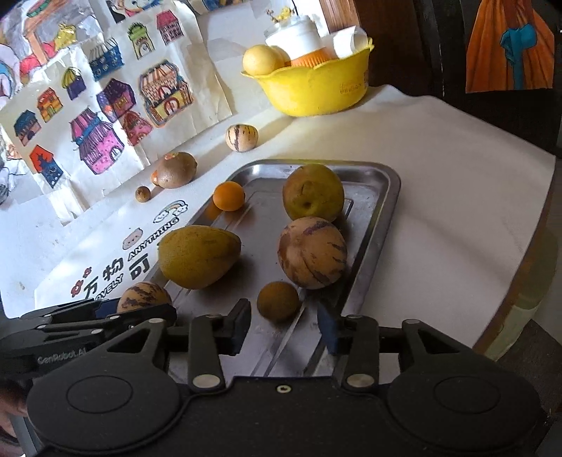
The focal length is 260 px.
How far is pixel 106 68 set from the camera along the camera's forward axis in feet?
0.882

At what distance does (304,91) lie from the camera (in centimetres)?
32.0

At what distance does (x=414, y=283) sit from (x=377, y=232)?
0.047 meters

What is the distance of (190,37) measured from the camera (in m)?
0.315

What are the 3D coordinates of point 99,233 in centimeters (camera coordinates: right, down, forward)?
(-31.8, -1.6, 37.3)

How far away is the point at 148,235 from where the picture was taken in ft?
1.033

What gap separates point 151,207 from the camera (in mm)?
359

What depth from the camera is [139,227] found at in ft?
1.108

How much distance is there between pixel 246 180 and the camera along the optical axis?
312mm

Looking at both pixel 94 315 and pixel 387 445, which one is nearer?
pixel 387 445

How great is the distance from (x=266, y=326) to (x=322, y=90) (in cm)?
30.9

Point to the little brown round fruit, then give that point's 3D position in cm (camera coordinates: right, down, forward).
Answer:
(278,302), at (-0.3, 3.9, 16.9)

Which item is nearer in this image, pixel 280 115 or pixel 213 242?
pixel 213 242

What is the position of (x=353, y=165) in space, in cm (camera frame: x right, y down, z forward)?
(7.0, -7.7, 24.7)

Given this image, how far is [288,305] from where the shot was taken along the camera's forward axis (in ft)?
0.558

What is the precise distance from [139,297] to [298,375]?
0.424 feet

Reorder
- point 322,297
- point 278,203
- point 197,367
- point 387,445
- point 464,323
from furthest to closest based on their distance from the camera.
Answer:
point 278,203 → point 322,297 → point 464,323 → point 197,367 → point 387,445

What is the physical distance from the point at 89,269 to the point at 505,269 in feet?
1.600
